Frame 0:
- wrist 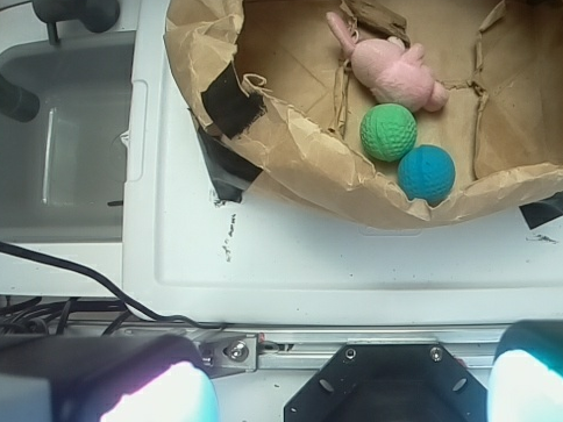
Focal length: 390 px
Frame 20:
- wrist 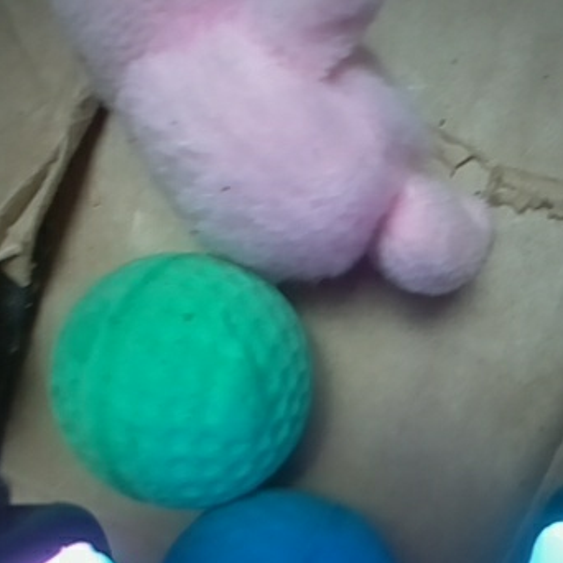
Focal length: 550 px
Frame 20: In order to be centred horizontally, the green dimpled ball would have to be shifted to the right.
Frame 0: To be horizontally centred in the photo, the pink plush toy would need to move left.
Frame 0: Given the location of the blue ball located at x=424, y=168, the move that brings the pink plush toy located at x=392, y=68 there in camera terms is 22 millimeters to the right, 70 millimeters down and 1 millimeter back.
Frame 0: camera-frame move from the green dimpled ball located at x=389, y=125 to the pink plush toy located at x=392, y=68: 3 millimeters to the right, 40 millimeters up and 0 millimeters forward
